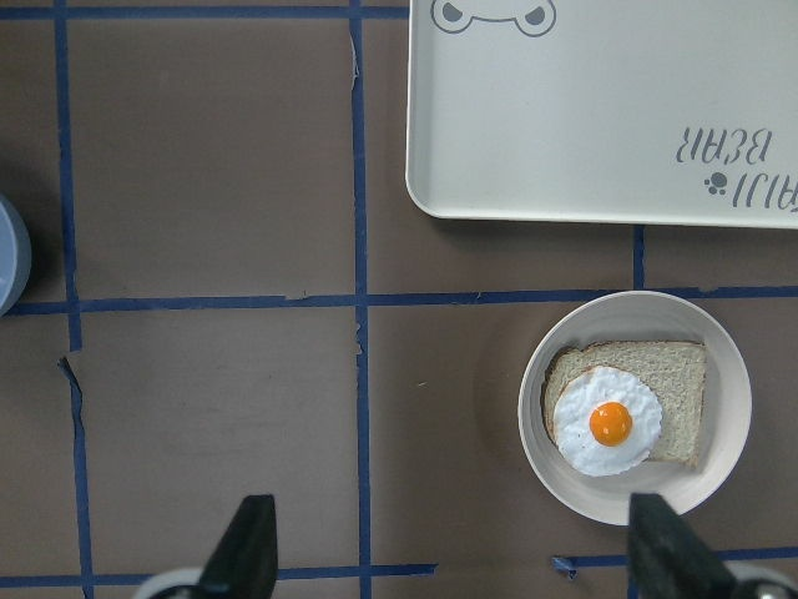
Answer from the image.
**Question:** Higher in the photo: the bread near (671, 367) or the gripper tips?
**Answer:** the bread near (671, 367)

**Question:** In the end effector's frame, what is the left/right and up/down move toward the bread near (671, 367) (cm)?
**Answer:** right by 21.4 centimetres / down by 3.6 centimetres

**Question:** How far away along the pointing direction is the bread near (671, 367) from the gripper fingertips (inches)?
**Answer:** ~13.0 inches

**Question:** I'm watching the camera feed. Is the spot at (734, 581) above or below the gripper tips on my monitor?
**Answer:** below

